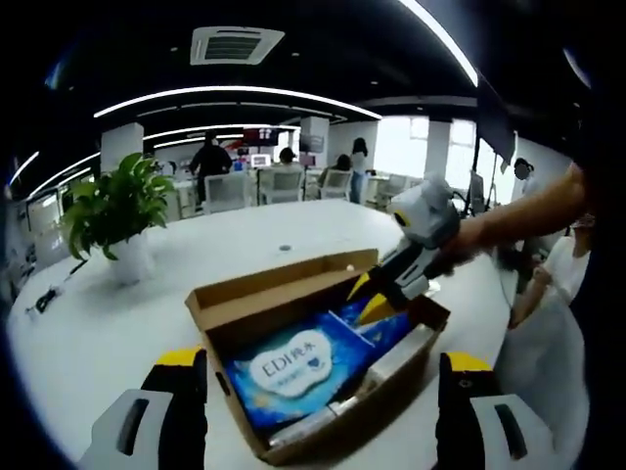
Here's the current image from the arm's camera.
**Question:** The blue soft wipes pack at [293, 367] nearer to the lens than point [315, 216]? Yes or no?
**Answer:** yes

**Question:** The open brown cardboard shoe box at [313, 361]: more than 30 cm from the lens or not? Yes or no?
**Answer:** no

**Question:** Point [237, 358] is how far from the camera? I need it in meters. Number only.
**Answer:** 0.228

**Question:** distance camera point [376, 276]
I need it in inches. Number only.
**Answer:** 11.2

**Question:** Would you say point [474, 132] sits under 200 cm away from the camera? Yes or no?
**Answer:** no

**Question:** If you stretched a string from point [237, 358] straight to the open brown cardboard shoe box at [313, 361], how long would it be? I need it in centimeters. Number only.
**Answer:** 9.9

